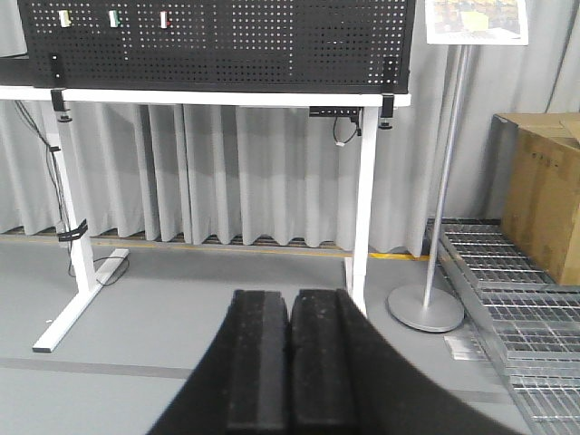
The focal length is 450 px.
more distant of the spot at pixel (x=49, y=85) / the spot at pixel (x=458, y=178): The spot at pixel (x=458, y=178).
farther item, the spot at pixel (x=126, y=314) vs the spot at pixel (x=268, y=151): The spot at pixel (x=268, y=151).
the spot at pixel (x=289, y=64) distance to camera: 1.18 m.
